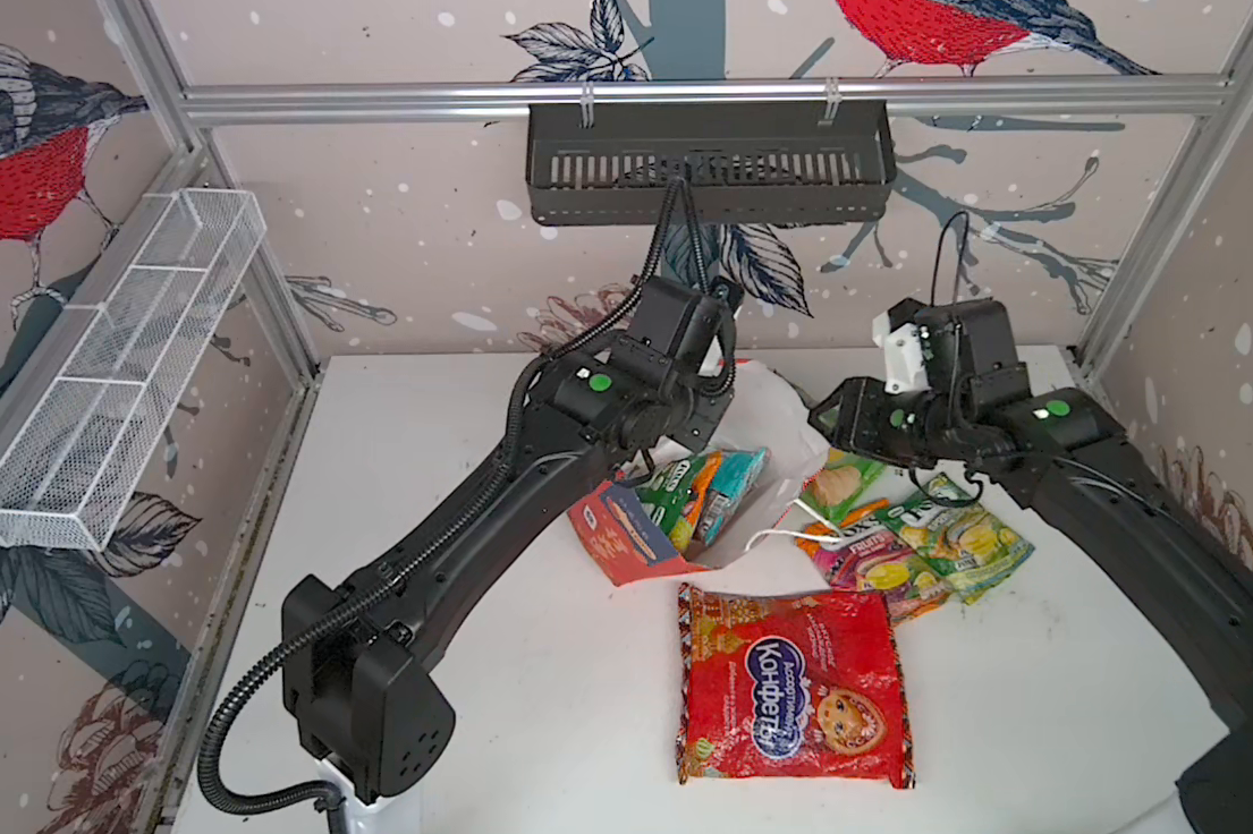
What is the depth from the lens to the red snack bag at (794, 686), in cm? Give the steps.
Opposite edges: (682, 683), (907, 690)
Physical size ~ 23.4 cm
Apparent size = sqrt((907 - 682)**2 + (690 - 683)**2) = 225 px
Focal length ~ 820 px
Distance from the camera = focal length * physical size / apparent size = 820 * 23.4 / 225 = 85.3 cm
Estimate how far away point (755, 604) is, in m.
0.934
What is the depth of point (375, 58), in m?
0.926
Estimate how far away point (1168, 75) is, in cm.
94.2
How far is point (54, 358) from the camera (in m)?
0.738
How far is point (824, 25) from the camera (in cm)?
91.0
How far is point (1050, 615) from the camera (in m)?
0.971
